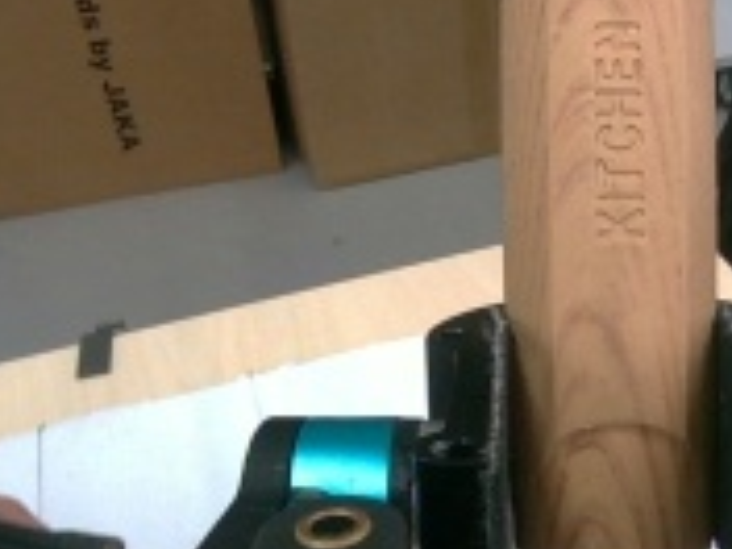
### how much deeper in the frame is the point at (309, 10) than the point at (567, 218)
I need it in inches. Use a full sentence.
Relative to the camera, the point at (309, 10) is deeper than the point at (567, 218) by 68.1 in.

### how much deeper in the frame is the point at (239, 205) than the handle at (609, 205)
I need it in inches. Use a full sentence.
Relative to the camera, the point at (239, 205) is deeper than the handle at (609, 205) by 75.3 in.

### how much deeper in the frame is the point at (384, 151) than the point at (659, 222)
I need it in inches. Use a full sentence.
Relative to the camera, the point at (384, 151) is deeper than the point at (659, 222) by 75.9 in.

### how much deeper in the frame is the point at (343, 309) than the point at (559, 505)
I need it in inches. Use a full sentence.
Relative to the camera, the point at (343, 309) is deeper than the point at (559, 505) by 21.7 in.

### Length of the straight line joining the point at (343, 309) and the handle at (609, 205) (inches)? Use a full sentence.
The Euclidean distance from the point at (343, 309) to the handle at (609, 205) measures 21.7 in.

